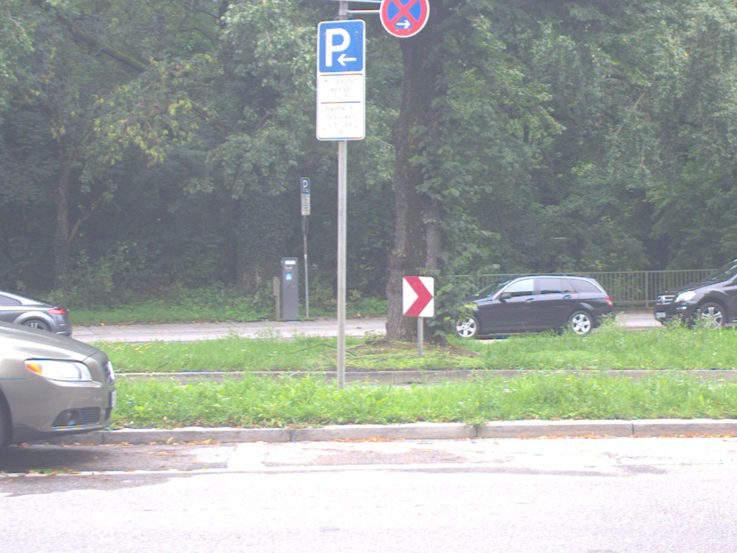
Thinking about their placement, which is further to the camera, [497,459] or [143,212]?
[143,212]

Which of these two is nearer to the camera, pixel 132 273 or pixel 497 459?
pixel 497 459

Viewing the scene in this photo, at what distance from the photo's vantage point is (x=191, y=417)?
1502cm

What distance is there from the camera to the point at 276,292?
52.2m

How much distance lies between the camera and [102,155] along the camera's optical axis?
160 ft

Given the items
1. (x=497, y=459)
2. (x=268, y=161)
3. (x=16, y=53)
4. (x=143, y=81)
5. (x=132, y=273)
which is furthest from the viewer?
(x=143, y=81)

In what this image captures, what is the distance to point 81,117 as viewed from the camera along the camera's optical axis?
158ft

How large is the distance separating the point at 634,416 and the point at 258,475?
3.39 meters

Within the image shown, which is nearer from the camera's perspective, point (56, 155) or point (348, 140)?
point (348, 140)

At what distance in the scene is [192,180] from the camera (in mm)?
52565

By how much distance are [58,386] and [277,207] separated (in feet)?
129

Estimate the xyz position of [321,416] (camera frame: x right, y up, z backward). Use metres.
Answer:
(-0.37, -1.09, -15.19)

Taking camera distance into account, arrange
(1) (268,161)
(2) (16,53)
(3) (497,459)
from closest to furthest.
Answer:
(3) (497,459)
(2) (16,53)
(1) (268,161)

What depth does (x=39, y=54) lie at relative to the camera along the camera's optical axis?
4687cm

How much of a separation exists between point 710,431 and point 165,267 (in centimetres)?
3907

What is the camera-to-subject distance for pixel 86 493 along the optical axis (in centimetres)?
1228

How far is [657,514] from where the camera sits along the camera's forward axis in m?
11.3

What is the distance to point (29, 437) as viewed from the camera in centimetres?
1280

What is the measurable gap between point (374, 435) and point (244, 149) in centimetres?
3486

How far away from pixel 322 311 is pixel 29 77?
10482 millimetres

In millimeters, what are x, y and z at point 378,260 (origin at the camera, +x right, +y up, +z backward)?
(273, 455, -55357)

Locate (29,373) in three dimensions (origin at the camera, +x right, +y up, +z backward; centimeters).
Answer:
(-224, -64, -1288)

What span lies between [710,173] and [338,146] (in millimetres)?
14446
